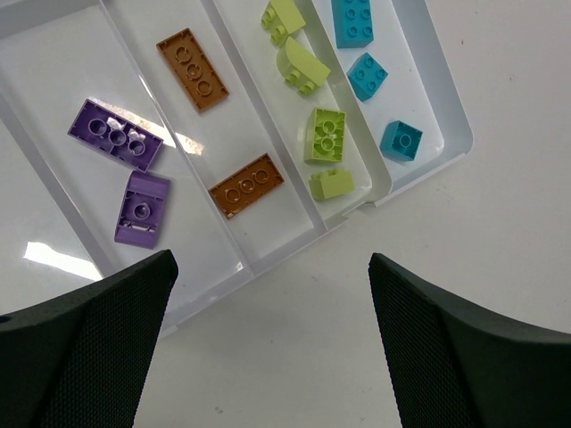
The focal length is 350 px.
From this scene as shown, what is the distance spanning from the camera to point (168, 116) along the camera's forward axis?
306mm

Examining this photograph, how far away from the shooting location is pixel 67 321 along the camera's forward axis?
78mm

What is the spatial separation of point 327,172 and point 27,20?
268 mm

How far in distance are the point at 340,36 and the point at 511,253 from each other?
1.105 feet

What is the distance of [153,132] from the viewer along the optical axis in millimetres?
304

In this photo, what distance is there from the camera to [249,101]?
326 millimetres

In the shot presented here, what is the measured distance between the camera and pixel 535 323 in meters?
0.46

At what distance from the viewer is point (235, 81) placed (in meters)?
0.32

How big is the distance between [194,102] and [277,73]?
0.280 feet

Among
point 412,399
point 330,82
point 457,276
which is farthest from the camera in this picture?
point 457,276

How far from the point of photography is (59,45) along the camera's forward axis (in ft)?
0.92

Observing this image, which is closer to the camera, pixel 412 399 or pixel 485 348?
pixel 485 348

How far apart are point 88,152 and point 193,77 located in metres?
0.11

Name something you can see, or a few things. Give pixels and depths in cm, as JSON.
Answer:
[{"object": "white tray", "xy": [419, 72], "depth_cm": 37.5}]

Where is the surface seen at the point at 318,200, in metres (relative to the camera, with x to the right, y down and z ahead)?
(0.034, -0.016, 0.351)

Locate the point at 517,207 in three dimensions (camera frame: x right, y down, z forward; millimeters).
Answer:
(293, -11, 434)

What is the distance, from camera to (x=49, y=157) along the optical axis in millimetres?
283

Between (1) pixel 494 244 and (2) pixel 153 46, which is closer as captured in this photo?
(2) pixel 153 46
